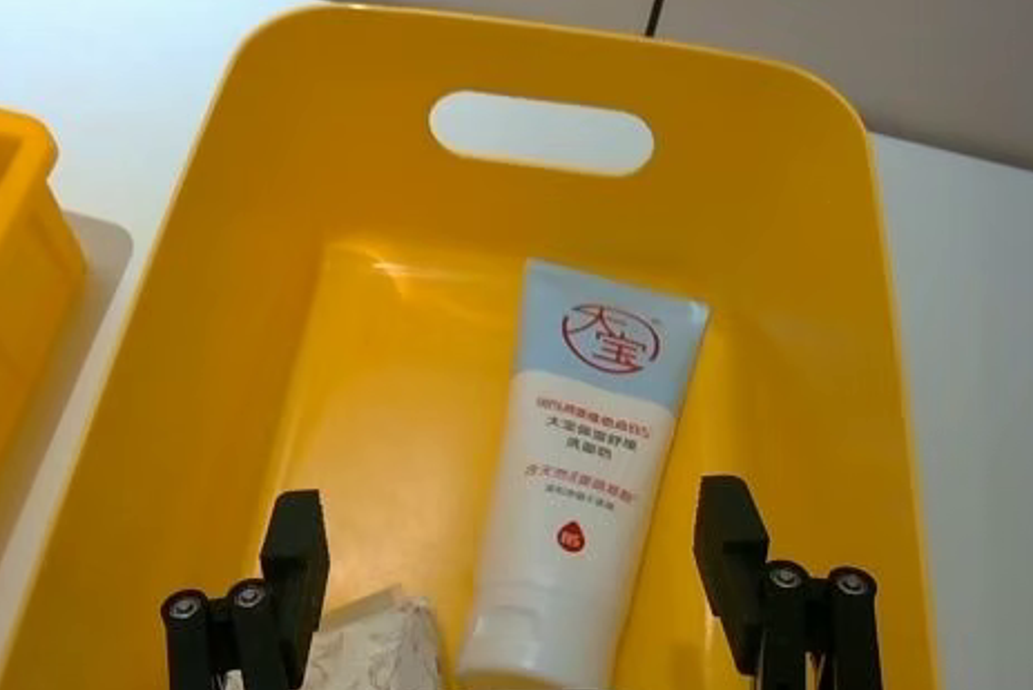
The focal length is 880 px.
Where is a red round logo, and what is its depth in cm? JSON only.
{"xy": [612, 340], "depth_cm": 34.8}
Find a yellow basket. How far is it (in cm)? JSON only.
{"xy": [541, 34], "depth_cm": 26.7}
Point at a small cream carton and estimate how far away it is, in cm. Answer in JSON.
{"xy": [358, 662], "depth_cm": 28.7}
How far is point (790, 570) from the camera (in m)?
0.157
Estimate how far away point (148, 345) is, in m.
0.231
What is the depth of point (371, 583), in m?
0.311
